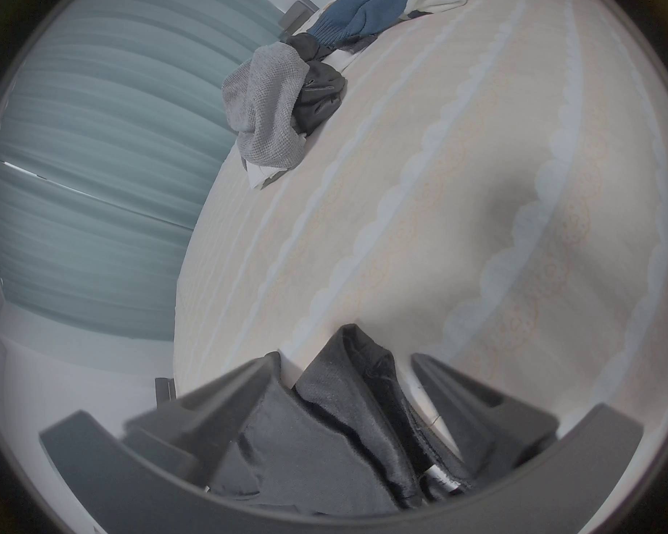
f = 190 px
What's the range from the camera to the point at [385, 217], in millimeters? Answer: Roughly 118 mm from the viewpoint.
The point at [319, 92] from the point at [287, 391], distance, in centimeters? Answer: ~30.9 cm
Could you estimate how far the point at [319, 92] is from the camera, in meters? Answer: Depth: 0.175 m.
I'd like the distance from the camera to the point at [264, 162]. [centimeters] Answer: Estimated at 20.2 cm.
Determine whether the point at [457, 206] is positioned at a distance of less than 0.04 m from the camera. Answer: No.
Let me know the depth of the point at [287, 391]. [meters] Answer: The camera is 0.123 m from the point at [287, 391].
